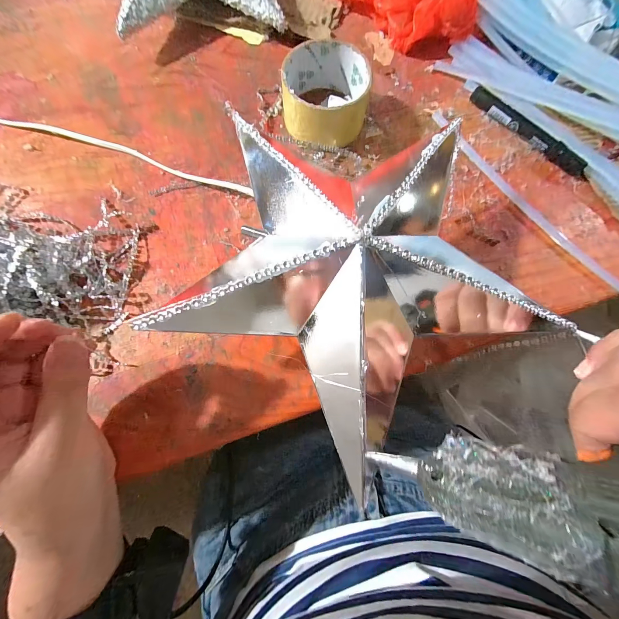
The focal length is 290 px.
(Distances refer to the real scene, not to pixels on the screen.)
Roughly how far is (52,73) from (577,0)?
54.9cm

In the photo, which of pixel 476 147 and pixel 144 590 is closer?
pixel 144 590

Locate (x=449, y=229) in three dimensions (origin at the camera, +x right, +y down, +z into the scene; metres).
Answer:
(0.132, -0.075, 0.270)

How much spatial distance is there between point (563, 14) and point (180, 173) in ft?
1.381

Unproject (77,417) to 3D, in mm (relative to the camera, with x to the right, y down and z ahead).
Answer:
(-131, 61, 161)

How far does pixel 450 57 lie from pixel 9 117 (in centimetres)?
47.2

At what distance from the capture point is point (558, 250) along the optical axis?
268 millimetres

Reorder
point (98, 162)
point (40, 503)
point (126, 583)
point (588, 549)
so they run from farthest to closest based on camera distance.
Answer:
point (98, 162) → point (126, 583) → point (40, 503) → point (588, 549)

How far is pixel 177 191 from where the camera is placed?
0.273 m

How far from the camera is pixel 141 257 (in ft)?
0.835

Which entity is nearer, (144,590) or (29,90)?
(144,590)

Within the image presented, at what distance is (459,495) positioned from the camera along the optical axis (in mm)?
106

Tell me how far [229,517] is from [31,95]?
1.659 ft

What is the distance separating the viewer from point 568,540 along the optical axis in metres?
0.084

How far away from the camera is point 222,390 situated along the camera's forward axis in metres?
0.230

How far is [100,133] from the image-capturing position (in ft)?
0.936

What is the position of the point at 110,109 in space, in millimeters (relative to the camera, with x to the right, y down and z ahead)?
(-206, -207, 296)

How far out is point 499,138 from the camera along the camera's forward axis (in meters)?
0.299

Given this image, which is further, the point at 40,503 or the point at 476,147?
the point at 476,147

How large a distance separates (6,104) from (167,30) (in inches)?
7.32

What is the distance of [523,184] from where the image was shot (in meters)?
0.286

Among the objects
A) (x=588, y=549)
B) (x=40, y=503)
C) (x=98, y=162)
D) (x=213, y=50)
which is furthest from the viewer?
(x=213, y=50)

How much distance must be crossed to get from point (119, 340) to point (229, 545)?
261 millimetres
